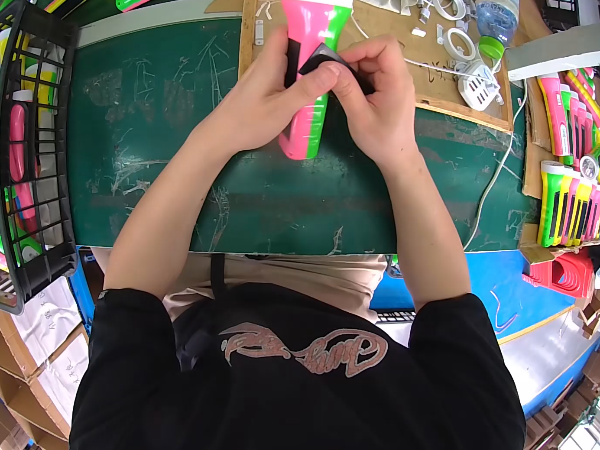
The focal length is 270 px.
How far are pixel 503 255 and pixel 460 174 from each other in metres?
1.365

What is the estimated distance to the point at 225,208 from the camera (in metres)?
0.303

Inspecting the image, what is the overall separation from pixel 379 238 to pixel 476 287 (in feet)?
4.514

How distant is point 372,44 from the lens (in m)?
0.159

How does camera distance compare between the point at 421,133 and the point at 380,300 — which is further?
the point at 380,300

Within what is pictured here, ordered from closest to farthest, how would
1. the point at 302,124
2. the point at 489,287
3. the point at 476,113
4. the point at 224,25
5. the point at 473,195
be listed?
the point at 302,124, the point at 224,25, the point at 476,113, the point at 473,195, the point at 489,287

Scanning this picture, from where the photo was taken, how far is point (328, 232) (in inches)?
12.84

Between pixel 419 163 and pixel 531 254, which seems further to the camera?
pixel 531 254

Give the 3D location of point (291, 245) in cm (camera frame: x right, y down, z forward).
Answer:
(-1.0, 2.5, 32.4)

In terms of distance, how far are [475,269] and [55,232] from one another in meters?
1.685

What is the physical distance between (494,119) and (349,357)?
14.83 inches

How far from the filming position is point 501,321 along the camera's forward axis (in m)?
1.389

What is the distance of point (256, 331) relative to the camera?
259 millimetres

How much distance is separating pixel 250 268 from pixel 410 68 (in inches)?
15.73

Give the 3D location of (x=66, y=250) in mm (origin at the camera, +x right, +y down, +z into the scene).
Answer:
(-330, 36, 270)

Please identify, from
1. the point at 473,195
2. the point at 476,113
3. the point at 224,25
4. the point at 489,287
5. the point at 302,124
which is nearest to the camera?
the point at 302,124

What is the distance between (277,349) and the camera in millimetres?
229

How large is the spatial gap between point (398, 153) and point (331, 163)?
9.9cm

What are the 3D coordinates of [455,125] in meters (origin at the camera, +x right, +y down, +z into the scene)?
(0.225, -0.142, 0.316)

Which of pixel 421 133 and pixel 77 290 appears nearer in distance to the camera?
pixel 421 133

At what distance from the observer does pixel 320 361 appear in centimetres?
25.7

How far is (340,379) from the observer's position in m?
0.229

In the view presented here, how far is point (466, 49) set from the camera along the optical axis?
28.1 cm
